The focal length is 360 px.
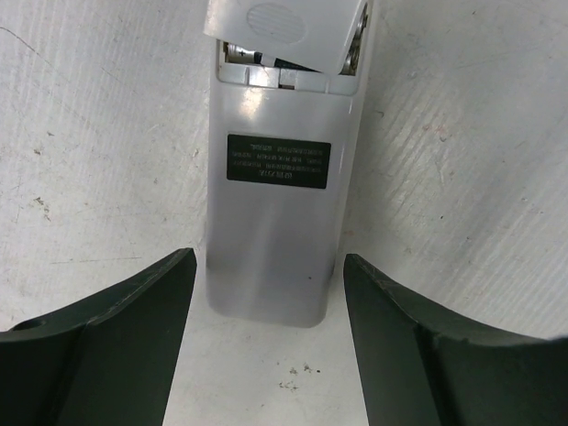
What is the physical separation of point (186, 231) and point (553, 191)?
154 millimetres

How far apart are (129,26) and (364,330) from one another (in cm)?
13.8

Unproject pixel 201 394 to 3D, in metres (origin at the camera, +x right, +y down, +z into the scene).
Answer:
(-0.046, 0.102, 0.199)

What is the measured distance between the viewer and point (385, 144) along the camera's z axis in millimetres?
142

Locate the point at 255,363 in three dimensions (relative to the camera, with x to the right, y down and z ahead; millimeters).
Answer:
(-15, 79, 188)

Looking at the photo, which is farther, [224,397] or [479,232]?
[224,397]

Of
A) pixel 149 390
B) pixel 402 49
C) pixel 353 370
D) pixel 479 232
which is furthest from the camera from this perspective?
pixel 353 370

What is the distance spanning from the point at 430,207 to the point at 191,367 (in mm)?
147

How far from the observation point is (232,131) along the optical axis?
0.13 meters

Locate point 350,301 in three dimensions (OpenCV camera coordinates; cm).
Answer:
(2.5, 3.3, 13.3)

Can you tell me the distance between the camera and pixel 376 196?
150mm

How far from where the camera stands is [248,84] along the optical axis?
4.88 inches

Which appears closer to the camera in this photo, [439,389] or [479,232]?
[439,389]

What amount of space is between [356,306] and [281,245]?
0.04 meters

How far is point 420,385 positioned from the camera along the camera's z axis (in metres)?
0.07

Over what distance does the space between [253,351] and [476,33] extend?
0.17 metres

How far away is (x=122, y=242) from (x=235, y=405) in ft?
0.36

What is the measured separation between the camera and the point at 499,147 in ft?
0.46

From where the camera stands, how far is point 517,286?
0.521 ft

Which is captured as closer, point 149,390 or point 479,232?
point 149,390

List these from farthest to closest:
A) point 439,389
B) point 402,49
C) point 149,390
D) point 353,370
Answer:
point 353,370 > point 402,49 > point 149,390 > point 439,389

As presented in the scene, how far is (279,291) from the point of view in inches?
5.93

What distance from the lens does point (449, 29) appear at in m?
0.13
